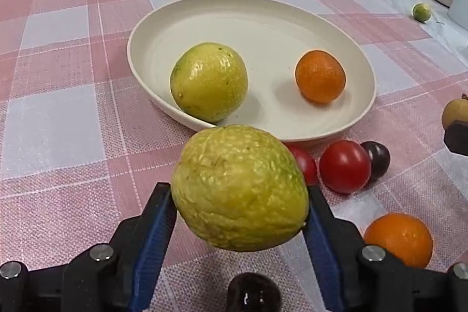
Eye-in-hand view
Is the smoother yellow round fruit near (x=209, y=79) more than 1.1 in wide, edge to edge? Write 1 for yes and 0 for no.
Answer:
1
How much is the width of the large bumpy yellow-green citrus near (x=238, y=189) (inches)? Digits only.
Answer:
1.7
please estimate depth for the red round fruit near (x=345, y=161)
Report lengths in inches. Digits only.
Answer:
6.7
